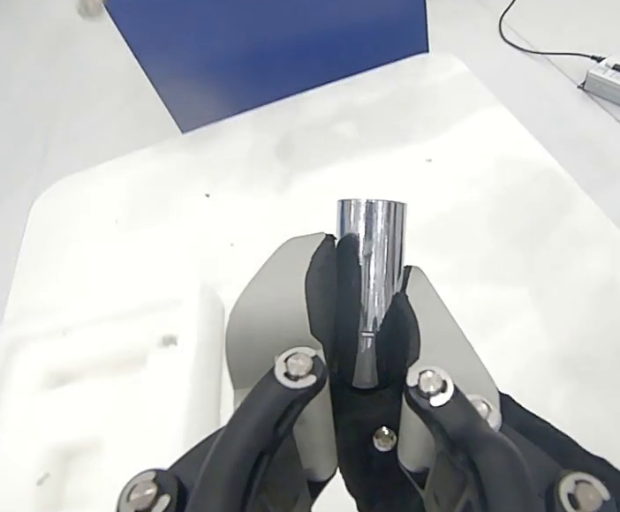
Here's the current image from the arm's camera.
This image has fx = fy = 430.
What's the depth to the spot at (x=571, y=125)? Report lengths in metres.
1.250 metres
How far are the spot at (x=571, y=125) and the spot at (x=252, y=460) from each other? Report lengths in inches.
59.6 inches
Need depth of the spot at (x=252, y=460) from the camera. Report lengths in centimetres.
7.3 centimetres
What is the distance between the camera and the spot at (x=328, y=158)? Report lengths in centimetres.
49.4 centimetres
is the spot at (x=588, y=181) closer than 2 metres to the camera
Yes
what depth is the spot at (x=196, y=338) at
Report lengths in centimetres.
35.3 centimetres
